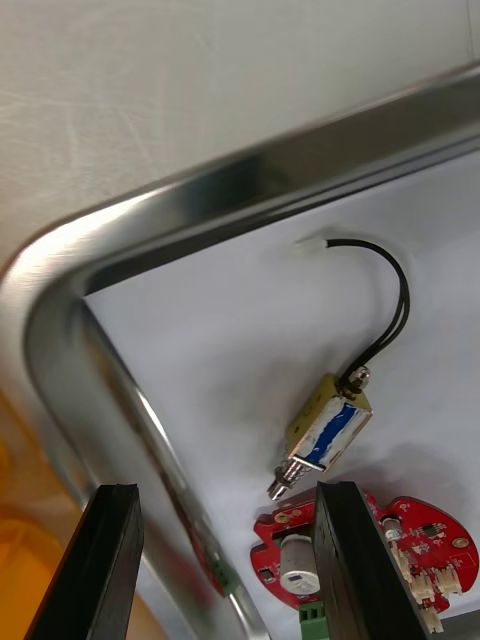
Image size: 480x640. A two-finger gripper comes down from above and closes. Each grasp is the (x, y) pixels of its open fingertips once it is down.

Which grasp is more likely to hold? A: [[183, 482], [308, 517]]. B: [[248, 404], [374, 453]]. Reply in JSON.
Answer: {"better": "B", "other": "slips"}

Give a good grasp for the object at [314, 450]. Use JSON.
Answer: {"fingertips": [[266, 411], [353, 452]]}

